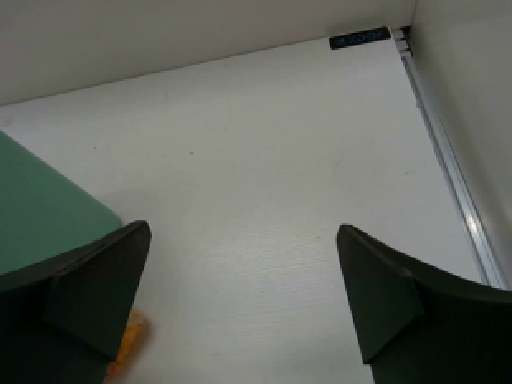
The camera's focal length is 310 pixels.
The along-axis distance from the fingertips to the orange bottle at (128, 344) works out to 2.7 cm.
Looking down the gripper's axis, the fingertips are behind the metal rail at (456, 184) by 22.7 cm.
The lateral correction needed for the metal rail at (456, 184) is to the right.
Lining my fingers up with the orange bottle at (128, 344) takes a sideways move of 16.6 cm left.
